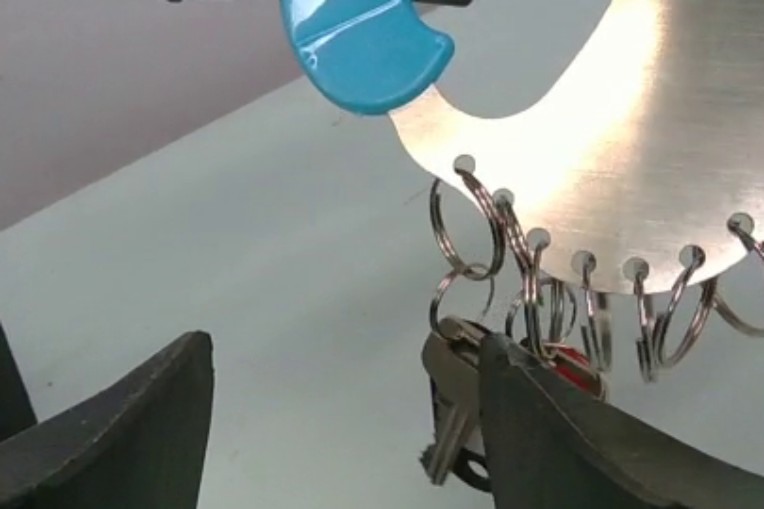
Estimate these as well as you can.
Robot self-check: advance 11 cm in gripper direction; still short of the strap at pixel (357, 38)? No.
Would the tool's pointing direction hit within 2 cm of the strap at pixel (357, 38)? No.
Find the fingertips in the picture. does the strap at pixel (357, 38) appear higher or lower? Higher.
